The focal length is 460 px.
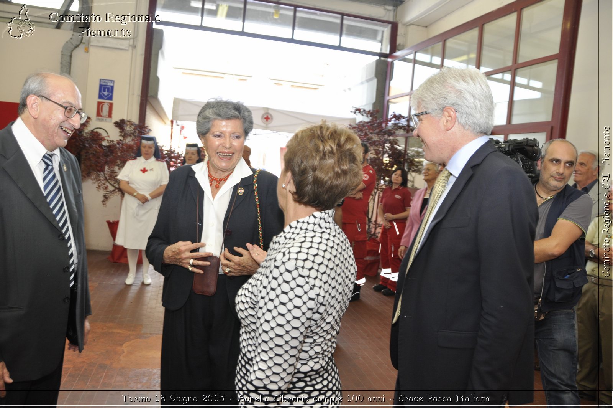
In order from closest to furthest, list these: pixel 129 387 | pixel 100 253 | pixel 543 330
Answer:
pixel 543 330, pixel 129 387, pixel 100 253

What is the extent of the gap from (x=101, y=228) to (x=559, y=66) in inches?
300

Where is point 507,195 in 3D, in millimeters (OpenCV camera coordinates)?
(683, -29, 1559)

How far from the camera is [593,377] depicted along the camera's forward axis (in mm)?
3773

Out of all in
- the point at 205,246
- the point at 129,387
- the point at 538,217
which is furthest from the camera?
the point at 129,387

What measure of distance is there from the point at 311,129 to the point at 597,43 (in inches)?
205

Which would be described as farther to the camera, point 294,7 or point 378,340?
point 294,7

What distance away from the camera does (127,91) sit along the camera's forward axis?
8320mm

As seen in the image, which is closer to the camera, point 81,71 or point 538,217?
point 538,217

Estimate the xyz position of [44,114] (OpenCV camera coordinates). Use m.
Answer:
(-1.15, -0.39, 2.01)

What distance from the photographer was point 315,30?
923 cm

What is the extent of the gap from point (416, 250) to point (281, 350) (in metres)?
0.69

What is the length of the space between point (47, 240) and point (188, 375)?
869mm

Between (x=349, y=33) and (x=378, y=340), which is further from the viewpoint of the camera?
(x=349, y=33)

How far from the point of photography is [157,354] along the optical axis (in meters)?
4.02

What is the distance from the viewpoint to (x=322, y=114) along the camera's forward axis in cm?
995

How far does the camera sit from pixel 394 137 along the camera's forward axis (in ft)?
28.6

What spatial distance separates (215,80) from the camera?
836 inches

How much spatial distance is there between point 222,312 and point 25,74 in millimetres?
7925

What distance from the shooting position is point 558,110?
5129 mm

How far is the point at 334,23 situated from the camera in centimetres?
928

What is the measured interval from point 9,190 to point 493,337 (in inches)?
74.9

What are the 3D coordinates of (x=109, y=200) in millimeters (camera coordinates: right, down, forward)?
(-3594, -70, 8375)
